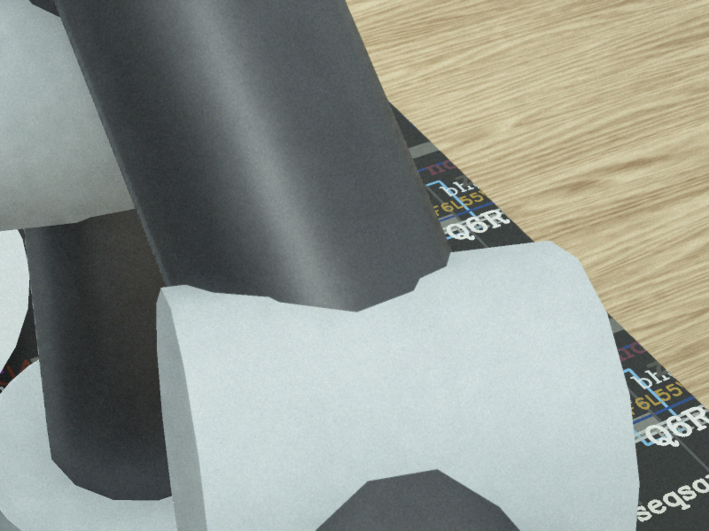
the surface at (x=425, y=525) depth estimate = 36.1 centimetres
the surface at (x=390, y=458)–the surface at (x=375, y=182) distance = 7.1 centimetres
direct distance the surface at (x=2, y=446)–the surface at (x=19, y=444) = 0.6 centimetres
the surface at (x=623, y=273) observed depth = 212.6 centimetres
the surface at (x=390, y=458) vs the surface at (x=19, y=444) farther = the surface at (x=19, y=444)
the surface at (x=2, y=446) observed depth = 60.5 centimetres
